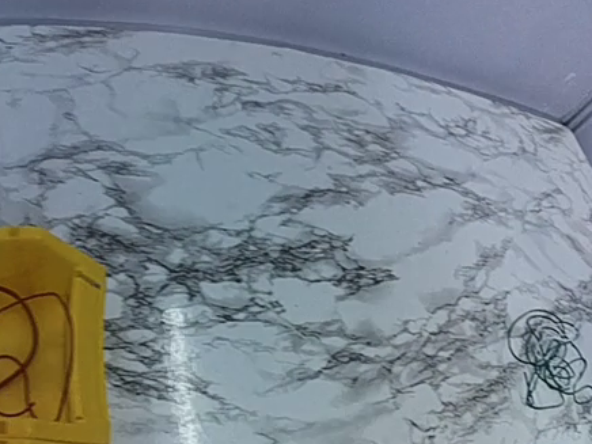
[request] I'd like the distance from the camera to point [375, 295]. (Unit: centimetres) A rough figure will do. Tell me briefly.
[reply] Around 40 cm.
[request] If I'm looking through this camera, how far away is point [439, 220] in centimetres? A rough figure will do. Answer in a sentence.
[reply] It's about 48 cm away.
[request] What's the depth to point [139, 31] in centimetres? A rough figure will do. Answer in a sentence.
[reply] The depth is 48 cm.
[request] need distance point [375, 295] to point [226, 386]
(Unit: centimetres) A rough figure will do. Tell me briefly.
[reply] Looks like 16 cm.
[request] Work out how far point [534, 331] is from the camera's viewpoint. (Unit: centimetres) A rough figure will do. Tell me briefly.
[reply] Close to 45 cm.
